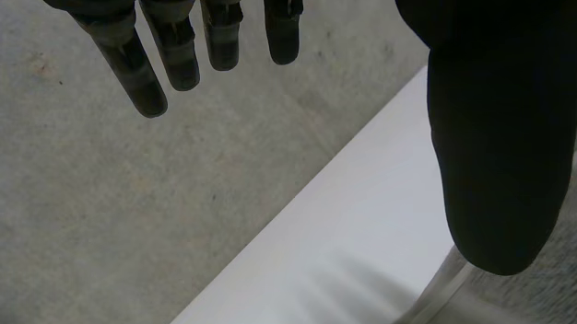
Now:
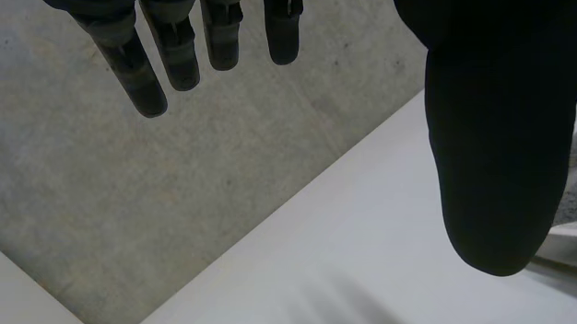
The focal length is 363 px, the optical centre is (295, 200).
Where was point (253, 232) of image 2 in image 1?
[247, 250]
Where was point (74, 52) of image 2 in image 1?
[19, 66]
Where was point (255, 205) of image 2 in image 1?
[246, 220]
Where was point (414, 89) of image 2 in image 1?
[406, 76]
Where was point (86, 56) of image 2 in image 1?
[34, 70]
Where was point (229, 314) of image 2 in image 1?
out of view
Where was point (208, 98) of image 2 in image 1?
[181, 106]
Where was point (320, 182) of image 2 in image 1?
[315, 187]
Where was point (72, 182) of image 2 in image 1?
[33, 216]
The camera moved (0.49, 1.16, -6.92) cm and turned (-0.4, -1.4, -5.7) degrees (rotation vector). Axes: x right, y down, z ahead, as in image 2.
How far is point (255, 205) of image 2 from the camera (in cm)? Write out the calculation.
In image 1: (246, 220)
Lens distortion: small
Without the rotation = (246, 220) rotated by (0.4, 1.4, 5.7) degrees = (253, 213)
Shift in y = 213 - 205 = 8 px, too small to triangulate
Estimated depth ≈ 70.3 cm
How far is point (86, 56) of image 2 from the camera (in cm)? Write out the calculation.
In image 1: (34, 70)
Lens distortion: small
Without the rotation = (34, 70) rotated by (0.4, 1.4, 5.7) degrees = (61, 45)
Shift in x = 61 - 86 = -25 px
Pixels from centre = 61 - 295 = -234 px
Depth = (focal length × move right - pixels from centre × move ahead) / shift = (363 × 0.49 - (-234) × (-6.92)) / (-25) = (177.87 - 1619.28) / (-25) = -1441.41 / (-25) = 57.7 cm
